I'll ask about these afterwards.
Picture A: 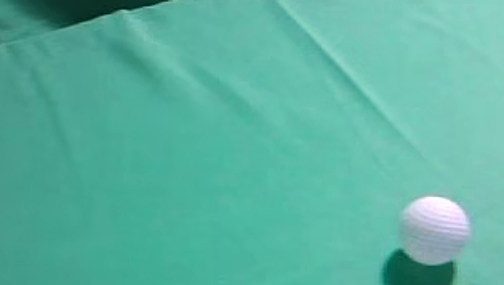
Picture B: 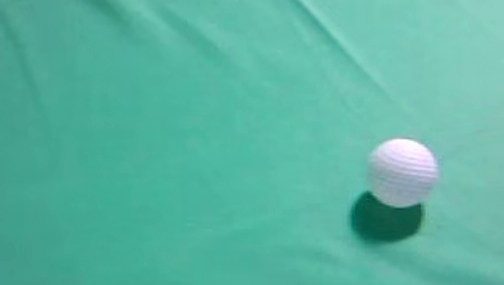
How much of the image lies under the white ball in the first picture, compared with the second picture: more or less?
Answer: less
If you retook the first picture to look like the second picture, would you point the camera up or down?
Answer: down
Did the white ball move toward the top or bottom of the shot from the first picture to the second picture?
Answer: top
